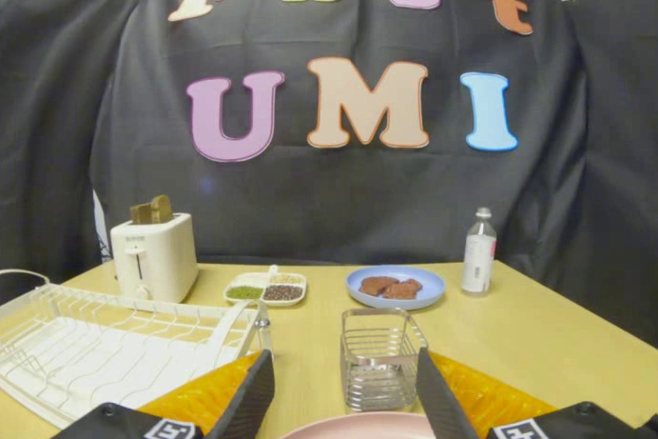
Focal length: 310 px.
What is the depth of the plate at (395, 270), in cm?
64.2
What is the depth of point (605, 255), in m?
0.804
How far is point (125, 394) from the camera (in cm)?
22.4
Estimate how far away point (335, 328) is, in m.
0.465
